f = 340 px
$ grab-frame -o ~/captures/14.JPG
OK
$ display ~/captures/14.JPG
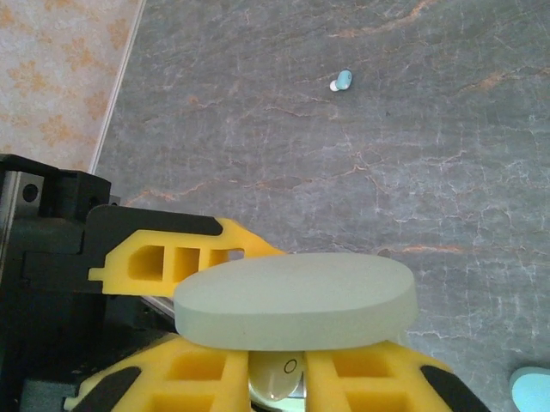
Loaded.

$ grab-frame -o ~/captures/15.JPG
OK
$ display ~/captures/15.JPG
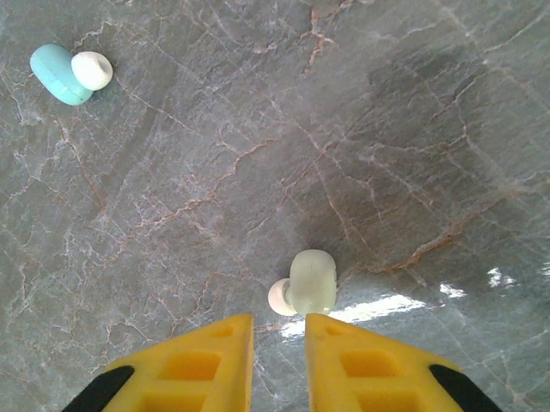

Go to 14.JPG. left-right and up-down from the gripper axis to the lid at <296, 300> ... Right 0.3 cm, up 2.4 cm.
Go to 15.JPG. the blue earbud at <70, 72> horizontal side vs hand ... Left.
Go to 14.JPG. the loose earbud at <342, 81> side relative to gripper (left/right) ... Right.
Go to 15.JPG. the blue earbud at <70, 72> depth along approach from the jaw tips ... 5.0 cm.
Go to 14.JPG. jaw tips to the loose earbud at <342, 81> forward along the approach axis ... 33.5 cm.
